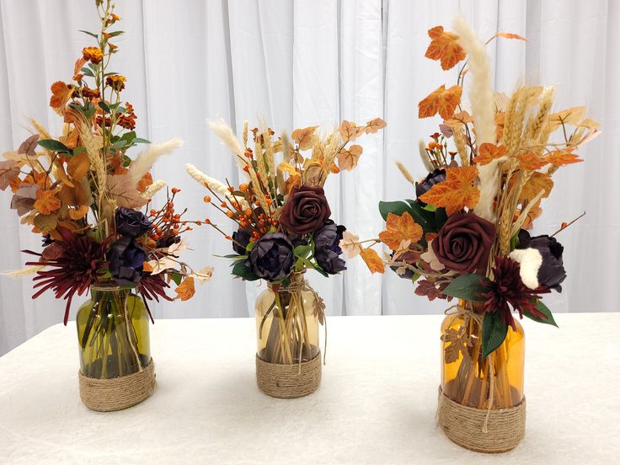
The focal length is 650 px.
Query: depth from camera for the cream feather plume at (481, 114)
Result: approx. 30.4 inches
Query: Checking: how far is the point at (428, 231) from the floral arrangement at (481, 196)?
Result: approx. 3.9 inches
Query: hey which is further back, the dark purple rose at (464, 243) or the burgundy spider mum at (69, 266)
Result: the burgundy spider mum
